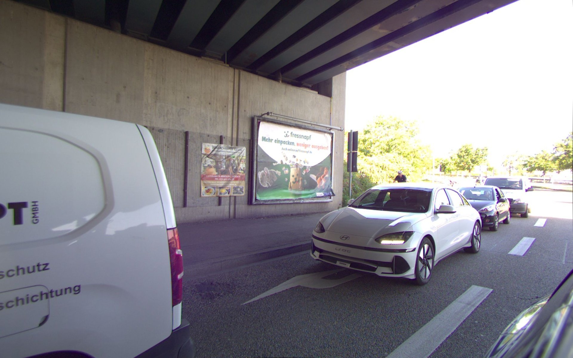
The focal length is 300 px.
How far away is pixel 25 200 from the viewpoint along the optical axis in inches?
48.7

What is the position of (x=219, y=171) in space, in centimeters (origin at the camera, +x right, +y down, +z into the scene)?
(-185, -11, 870)

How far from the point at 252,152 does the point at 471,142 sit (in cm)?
5426

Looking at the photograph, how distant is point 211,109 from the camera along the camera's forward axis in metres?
8.57

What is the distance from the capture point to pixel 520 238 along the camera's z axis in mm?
7780

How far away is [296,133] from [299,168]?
1216 millimetres

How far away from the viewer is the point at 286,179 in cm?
1025

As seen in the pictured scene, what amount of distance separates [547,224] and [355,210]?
957 centimetres

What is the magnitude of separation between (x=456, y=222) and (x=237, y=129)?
6315 mm

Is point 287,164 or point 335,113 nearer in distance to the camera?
point 287,164

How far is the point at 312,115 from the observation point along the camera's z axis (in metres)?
11.2

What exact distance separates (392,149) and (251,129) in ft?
171

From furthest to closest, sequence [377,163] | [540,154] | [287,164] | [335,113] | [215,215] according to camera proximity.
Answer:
[540,154], [377,163], [335,113], [287,164], [215,215]

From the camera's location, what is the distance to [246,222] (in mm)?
8434

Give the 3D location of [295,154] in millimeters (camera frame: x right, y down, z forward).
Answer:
(471, -704, 10526)

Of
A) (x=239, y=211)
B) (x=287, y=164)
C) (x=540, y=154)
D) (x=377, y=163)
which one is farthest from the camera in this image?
(x=540, y=154)

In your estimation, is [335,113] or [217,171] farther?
[335,113]

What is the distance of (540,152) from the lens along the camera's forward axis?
57382mm

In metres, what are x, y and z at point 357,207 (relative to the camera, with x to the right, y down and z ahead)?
(1.39, 0.56, 5.46)

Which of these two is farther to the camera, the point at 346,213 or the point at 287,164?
the point at 287,164

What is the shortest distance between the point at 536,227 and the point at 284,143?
867cm

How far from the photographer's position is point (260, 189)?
9596 millimetres

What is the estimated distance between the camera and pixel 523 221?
37.5 feet
